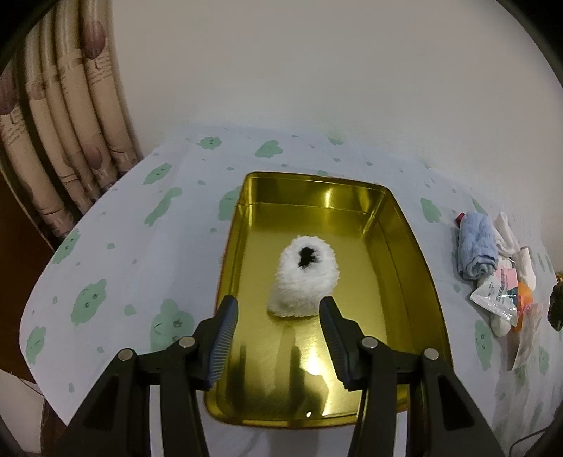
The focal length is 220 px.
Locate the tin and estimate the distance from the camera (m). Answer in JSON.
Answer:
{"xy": [408, 253], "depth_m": 0.176}

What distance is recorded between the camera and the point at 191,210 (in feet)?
0.783

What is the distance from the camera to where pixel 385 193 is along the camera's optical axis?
21.6 cm

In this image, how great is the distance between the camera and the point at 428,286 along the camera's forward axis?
143mm

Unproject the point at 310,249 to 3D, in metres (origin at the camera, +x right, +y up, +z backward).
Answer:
(0.022, -0.005, -0.146)

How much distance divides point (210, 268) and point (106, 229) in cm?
16.8

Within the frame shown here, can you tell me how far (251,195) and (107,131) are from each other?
1.733ft

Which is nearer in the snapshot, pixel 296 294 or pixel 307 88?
pixel 296 294

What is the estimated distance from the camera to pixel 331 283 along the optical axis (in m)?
0.146

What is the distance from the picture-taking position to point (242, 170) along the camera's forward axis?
0.297m

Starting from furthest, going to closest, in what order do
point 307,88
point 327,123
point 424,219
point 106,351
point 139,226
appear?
point 327,123
point 307,88
point 424,219
point 139,226
point 106,351

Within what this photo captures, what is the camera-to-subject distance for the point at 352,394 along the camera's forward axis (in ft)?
0.405

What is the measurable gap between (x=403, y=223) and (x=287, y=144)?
252mm

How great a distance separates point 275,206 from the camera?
0.812ft

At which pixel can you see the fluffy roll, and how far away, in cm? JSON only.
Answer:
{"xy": [304, 278], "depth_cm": 13.9}

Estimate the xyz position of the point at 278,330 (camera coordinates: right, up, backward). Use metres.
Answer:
(0.001, -0.070, -0.159)

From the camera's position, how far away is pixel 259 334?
0.512 feet

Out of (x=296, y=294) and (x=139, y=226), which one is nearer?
(x=296, y=294)

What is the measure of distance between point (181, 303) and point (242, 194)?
0.113 meters
